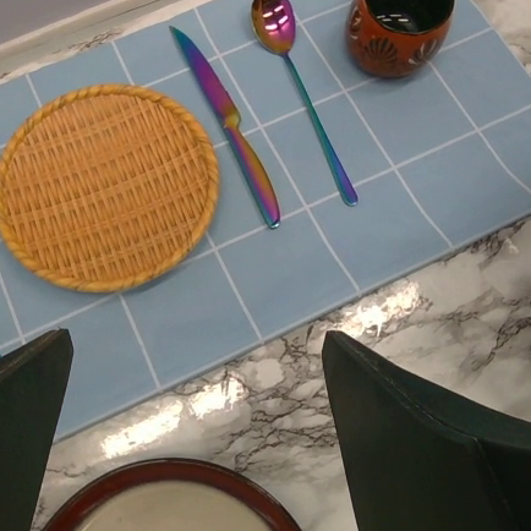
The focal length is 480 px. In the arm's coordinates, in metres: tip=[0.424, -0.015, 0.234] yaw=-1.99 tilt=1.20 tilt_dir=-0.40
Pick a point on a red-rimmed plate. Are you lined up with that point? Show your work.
Red-rimmed plate: pixel (168, 515)
Going straight down, the gripper lands at: (218, 401)
Error right in the image: about -0.034 m
Error up in the image: about -0.075 m
Image right, in the arm's axes = (cos(yaw), sin(yaw)) = (cos(-1.99), sin(-1.99)) = (-0.407, -0.913)
Image up, in the arm's axes = (-sin(yaw), cos(yaw)) = (0.913, -0.407)
Move = error right * image right + error up * image up = -0.034 * (-0.407, -0.913) + (-0.075) * (0.913, -0.407) = (-0.055, 0.062) m
New position = tip + move = (0.424, -0.015) + (-0.055, 0.062) = (0.369, 0.047) m
Length of the move = sqrt((-0.055)^2 + 0.062^2) = 0.083 m
Lined up (within 0.02 m)? 0.083 >= 0.02, so no
